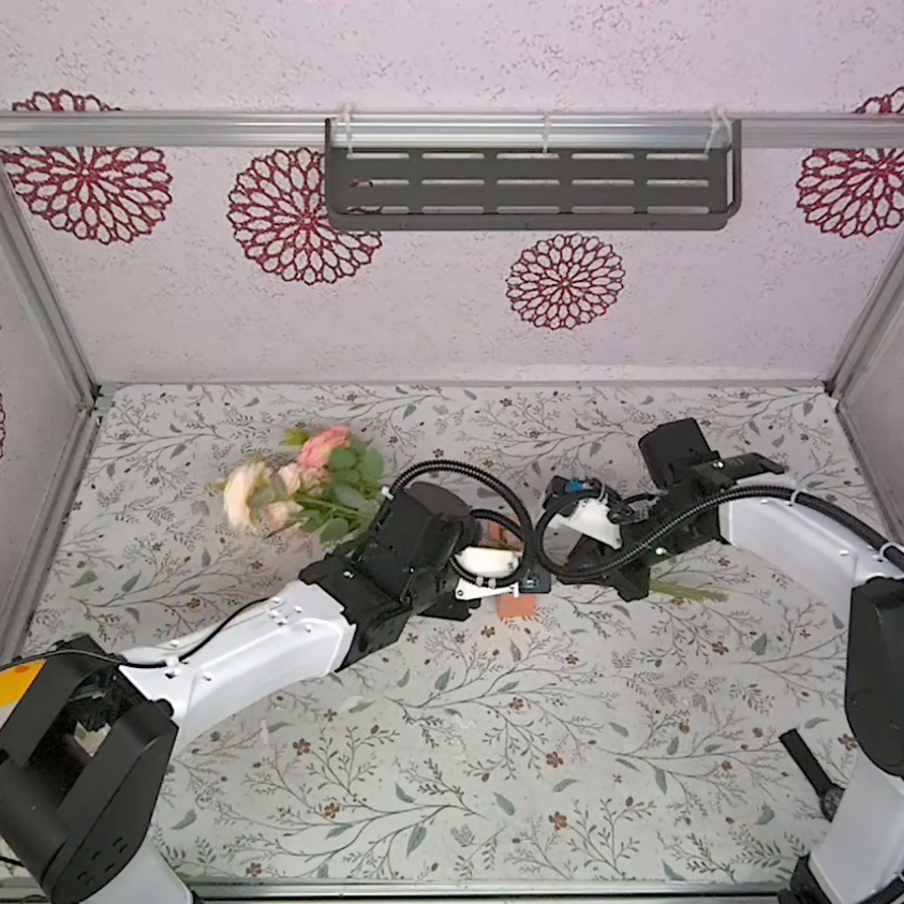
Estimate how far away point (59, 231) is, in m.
1.062
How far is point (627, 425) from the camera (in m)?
1.202
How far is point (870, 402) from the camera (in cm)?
123.5
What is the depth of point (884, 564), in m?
0.543
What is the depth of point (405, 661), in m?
0.953
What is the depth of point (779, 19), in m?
0.873
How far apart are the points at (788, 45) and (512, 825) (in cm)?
90.3
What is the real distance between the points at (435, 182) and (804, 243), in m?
0.531
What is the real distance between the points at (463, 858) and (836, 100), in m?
0.950
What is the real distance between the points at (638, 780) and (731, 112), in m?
0.770
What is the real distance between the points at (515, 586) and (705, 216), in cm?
52.3
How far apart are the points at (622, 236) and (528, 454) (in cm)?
32.8
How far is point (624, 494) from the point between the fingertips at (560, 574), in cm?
13.7
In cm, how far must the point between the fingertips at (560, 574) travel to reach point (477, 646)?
13.9
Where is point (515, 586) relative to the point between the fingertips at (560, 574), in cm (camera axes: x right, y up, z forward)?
-7.1, 1.3, -17.5
